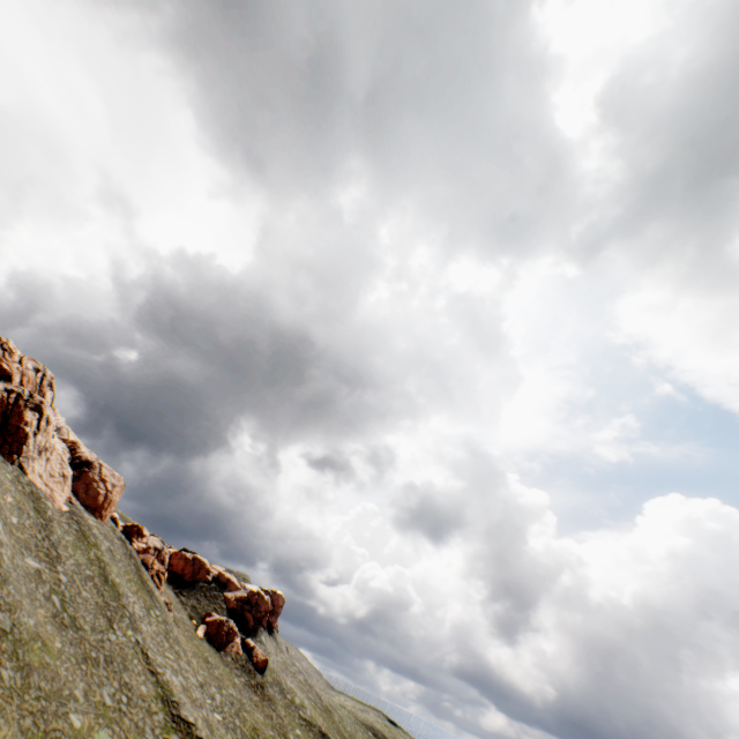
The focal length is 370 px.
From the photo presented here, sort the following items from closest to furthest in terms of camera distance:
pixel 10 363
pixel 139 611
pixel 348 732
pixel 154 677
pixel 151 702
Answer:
1. pixel 151 702
2. pixel 154 677
3. pixel 139 611
4. pixel 10 363
5. pixel 348 732

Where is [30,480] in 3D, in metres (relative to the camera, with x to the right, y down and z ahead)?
(-35.66, 11.72, 38.88)

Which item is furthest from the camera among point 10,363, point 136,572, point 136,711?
point 10,363

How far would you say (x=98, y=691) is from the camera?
27203 mm

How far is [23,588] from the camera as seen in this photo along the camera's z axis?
26.6 m

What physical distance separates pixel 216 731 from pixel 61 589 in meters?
21.9

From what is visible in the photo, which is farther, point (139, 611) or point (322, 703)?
point (322, 703)

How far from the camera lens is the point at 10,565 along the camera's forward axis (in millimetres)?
26453

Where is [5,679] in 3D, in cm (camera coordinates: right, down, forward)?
(-2024, 1723, 2053)

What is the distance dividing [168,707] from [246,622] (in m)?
38.8

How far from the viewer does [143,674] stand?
32.8 m

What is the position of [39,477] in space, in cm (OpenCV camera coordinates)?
(-3647, 1194, 4088)

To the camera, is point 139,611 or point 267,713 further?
point 267,713

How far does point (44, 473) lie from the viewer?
41656mm

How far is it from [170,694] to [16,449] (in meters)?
28.5

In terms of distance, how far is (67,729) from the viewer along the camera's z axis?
22.4 m

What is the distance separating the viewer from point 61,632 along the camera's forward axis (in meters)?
28.0

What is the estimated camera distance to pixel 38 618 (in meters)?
26.3

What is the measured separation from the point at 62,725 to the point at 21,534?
16.2 metres

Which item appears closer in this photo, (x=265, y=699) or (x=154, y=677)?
(x=154, y=677)

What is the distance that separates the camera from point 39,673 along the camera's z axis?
75.5 ft

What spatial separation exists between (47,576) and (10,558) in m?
5.15

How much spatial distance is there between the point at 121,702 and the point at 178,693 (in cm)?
763
